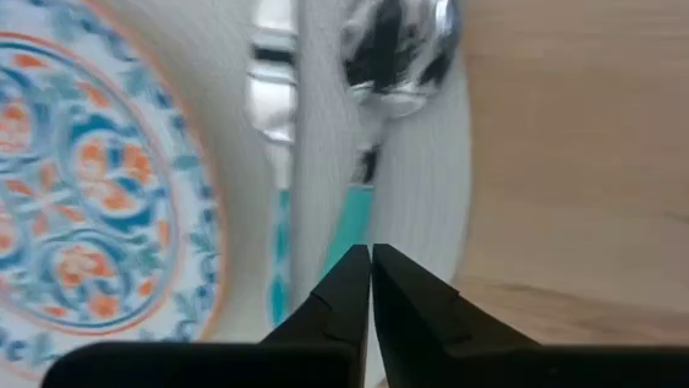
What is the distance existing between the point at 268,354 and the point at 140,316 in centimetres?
19.3

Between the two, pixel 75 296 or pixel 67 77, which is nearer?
pixel 67 77

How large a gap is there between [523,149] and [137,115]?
15.2cm

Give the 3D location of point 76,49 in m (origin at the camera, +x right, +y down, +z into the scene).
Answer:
(-0.107, -0.058, 0.151)

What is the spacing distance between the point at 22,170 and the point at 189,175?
93 millimetres

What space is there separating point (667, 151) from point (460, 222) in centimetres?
7.4

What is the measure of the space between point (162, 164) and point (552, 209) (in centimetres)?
15.9

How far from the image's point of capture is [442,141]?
150mm

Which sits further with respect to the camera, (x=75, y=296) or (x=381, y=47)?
(x=75, y=296)

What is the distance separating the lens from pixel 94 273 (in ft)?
0.631

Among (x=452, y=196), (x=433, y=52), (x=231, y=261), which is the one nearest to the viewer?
(x=433, y=52)

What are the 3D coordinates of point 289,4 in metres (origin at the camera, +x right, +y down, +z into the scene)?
(-0.020, -0.069, 0.141)

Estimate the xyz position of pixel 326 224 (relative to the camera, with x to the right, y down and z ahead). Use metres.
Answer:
(-0.008, 0.013, 0.168)

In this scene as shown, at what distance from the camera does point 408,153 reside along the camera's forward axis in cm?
15.3

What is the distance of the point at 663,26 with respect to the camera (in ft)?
0.425

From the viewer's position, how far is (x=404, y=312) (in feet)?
0.242

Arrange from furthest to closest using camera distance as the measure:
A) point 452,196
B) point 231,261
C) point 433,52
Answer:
point 231,261, point 452,196, point 433,52

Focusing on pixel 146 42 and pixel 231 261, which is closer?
pixel 146 42

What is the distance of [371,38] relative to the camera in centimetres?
13.8

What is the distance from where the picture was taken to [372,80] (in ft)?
0.466

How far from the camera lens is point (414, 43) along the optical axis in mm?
134

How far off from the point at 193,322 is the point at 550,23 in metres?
0.188

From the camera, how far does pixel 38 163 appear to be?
0.583 feet
